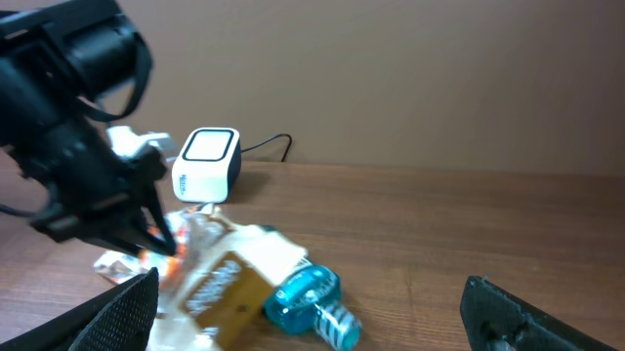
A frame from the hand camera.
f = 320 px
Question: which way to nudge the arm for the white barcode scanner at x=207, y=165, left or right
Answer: Pretty sure it's left.

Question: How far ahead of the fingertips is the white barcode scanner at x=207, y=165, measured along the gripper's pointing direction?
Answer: 37.3 centimetres more.

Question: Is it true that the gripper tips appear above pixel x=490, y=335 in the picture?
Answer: Yes.

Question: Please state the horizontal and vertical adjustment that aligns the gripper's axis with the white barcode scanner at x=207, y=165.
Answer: Move 15.9 centimetres left and 11.7 centimetres down.

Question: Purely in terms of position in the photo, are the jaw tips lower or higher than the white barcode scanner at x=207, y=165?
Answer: In the photo, the jaw tips appear lower than the white barcode scanner at x=207, y=165.

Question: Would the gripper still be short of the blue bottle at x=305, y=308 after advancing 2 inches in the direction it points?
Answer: yes

